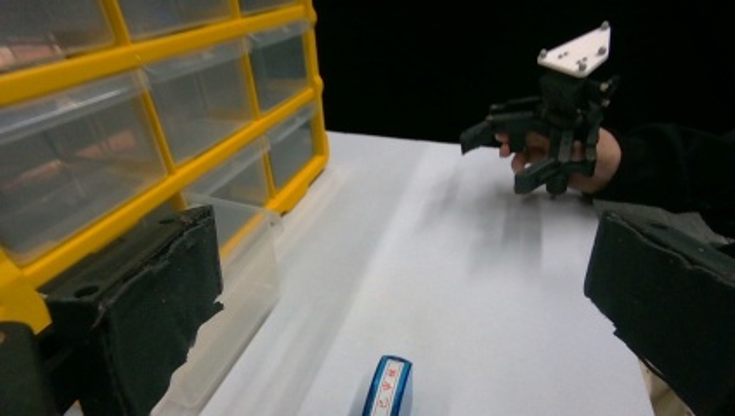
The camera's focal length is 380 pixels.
Out of point (312, 51) and point (444, 335), closest to the camera is point (444, 335).
The distance from the camera to point (253, 82) is 37 cm.
The depth at point (92, 188) is 24 cm.
The photo places point (250, 181) at a depth of 40 cm.
The distance between the lens and point (58, 25) is 21 cm.
From the lens, point (149, 219) is about 28 cm away.
Measured in 3D, the distance from point (92, 188) to point (58, 25) is 9 cm.
Point (312, 51) lies at a distance from point (253, 82) of about 13 cm.
